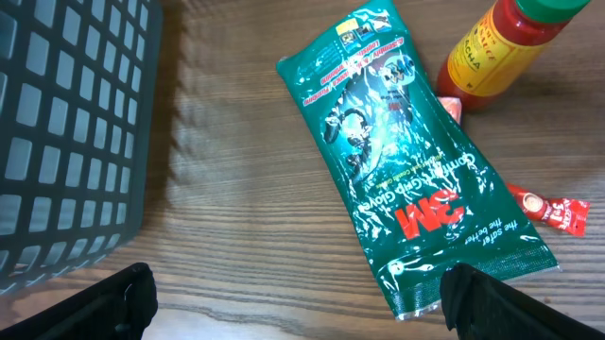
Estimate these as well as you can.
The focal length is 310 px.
From the fingertips, the distance to the green packet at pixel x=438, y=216 comes to 8.4 in.
